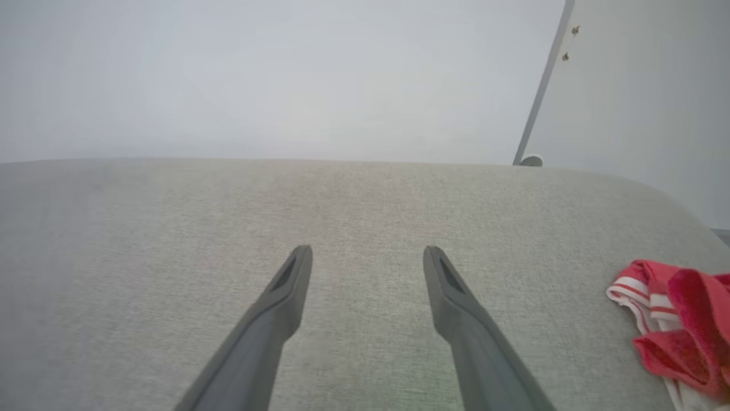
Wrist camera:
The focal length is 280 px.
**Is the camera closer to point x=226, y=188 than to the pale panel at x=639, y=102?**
yes

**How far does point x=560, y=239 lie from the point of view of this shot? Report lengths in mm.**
240 mm

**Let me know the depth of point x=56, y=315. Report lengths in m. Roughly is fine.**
0.19 m

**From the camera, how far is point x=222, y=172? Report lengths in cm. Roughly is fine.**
34 cm

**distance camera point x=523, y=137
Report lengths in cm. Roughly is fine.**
50 cm

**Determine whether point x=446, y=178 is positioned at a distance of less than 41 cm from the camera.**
yes

